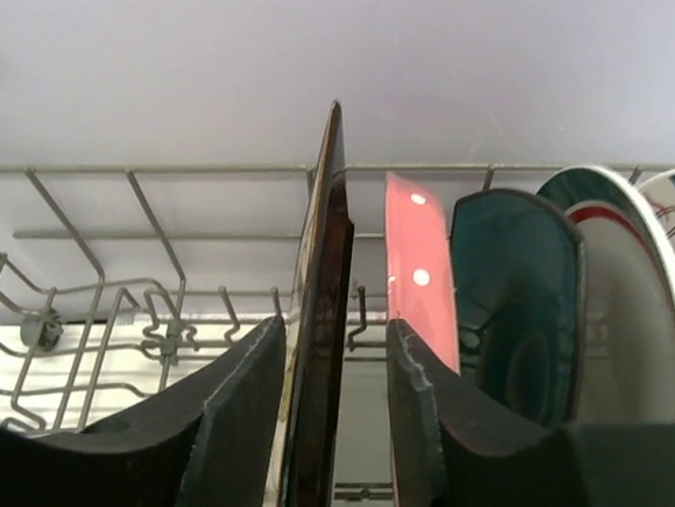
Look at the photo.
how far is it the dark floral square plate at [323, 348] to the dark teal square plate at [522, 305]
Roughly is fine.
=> 0.11 metres
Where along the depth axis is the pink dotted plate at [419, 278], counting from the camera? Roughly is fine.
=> 0.20 metres
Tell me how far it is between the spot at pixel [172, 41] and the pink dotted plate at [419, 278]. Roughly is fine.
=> 0.17 metres
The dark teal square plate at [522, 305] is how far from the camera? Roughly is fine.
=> 0.24 metres
